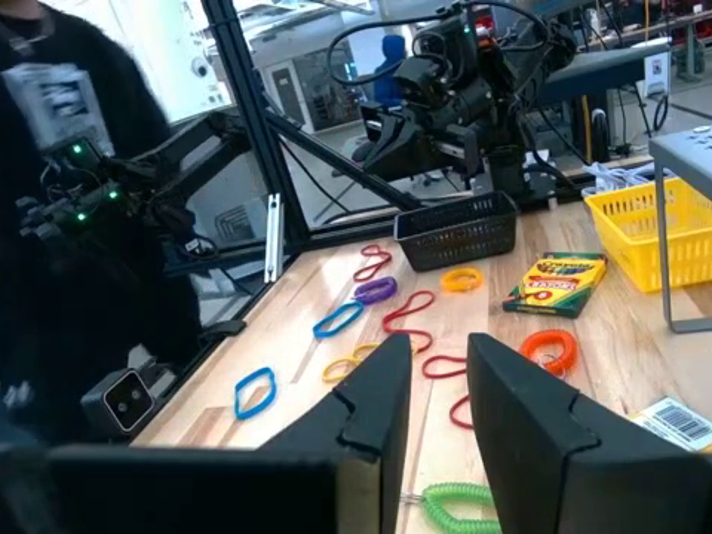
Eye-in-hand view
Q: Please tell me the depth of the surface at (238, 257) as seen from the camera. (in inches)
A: 34.8 in
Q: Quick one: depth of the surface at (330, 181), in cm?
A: 84.9 cm
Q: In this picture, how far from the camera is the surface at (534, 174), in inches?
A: 28.8 in
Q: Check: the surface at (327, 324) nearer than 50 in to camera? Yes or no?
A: yes
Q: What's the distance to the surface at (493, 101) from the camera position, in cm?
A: 62.4 cm
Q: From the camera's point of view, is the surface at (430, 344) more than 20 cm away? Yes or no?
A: yes
